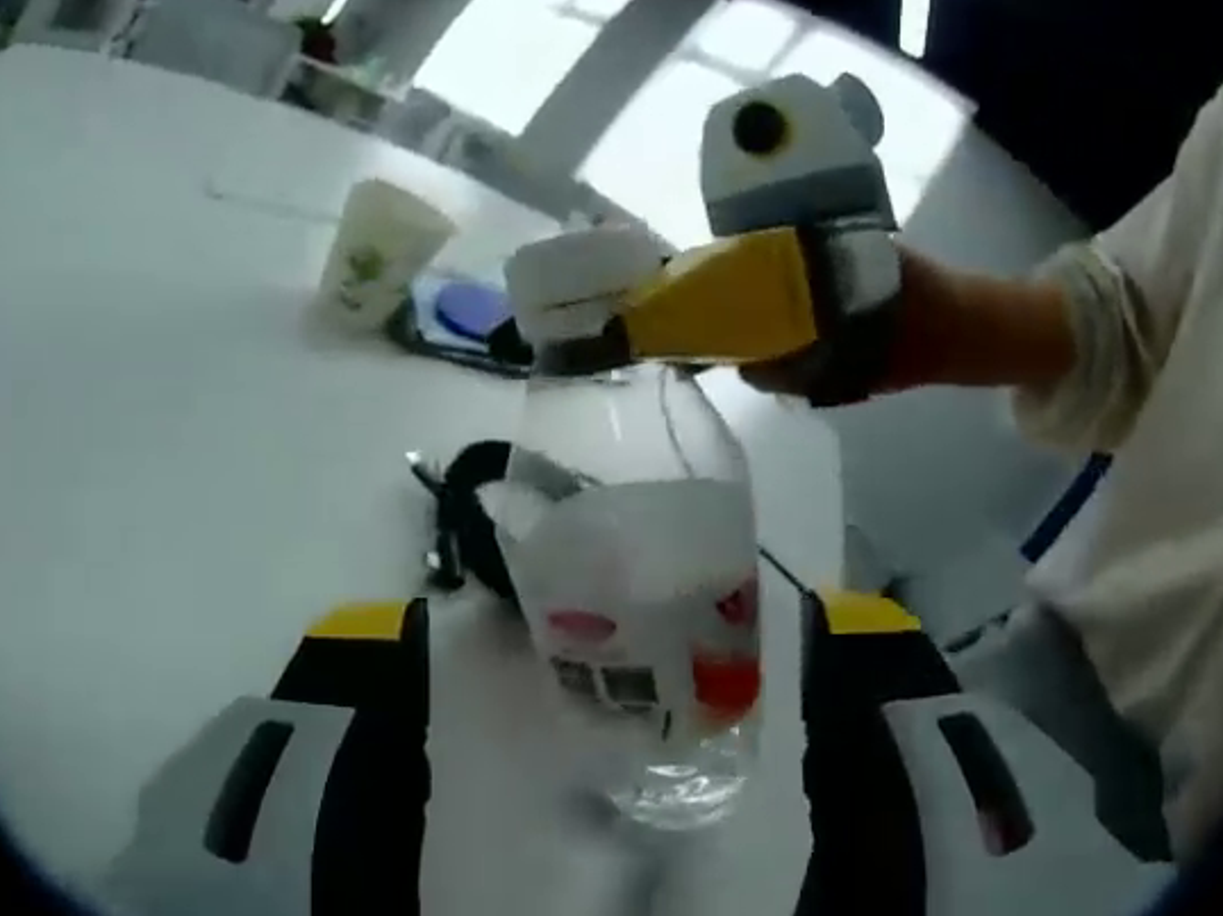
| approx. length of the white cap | 1.2 inches |
